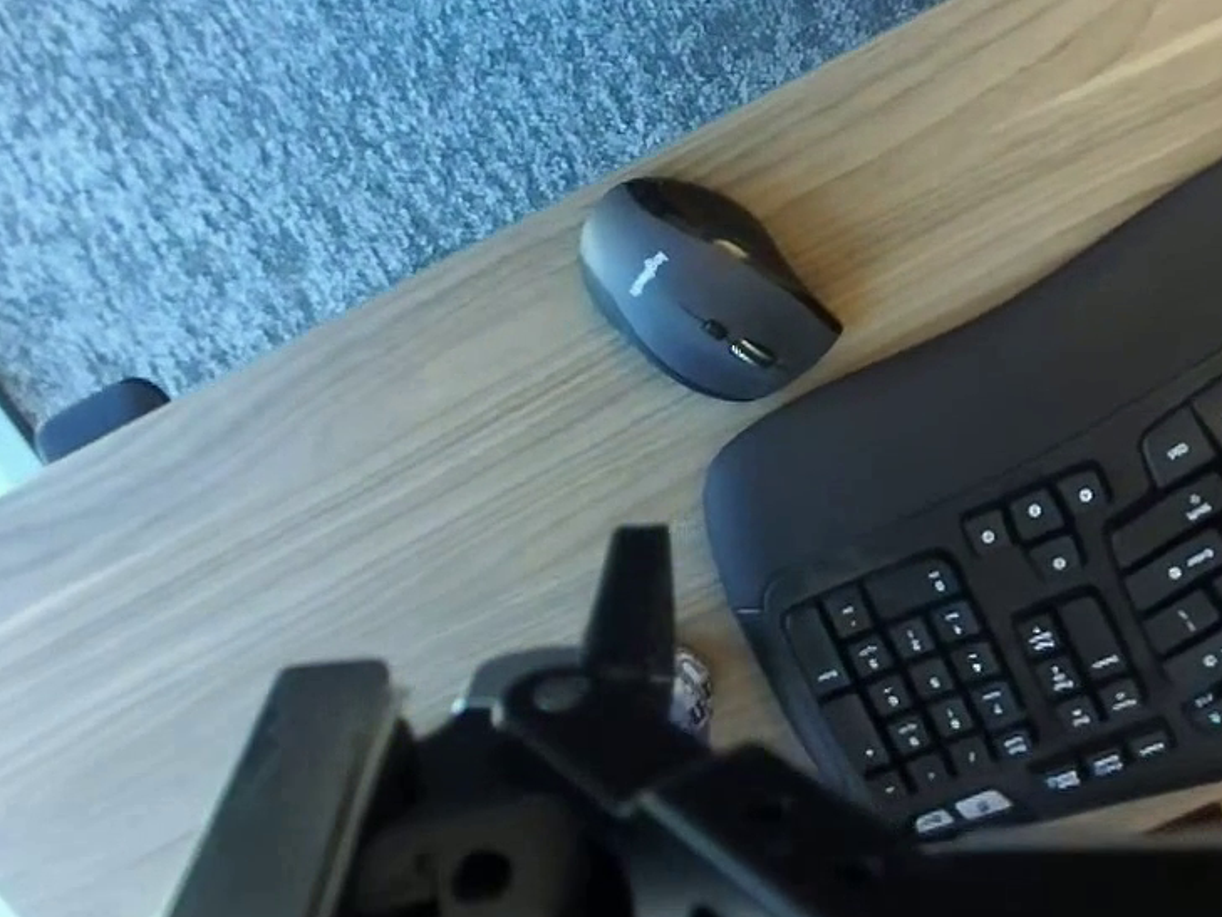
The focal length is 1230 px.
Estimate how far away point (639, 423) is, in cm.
52.0
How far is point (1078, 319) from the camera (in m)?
0.474
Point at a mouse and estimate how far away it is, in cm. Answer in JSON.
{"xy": [698, 290], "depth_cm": 45.9}
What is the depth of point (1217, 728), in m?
0.492
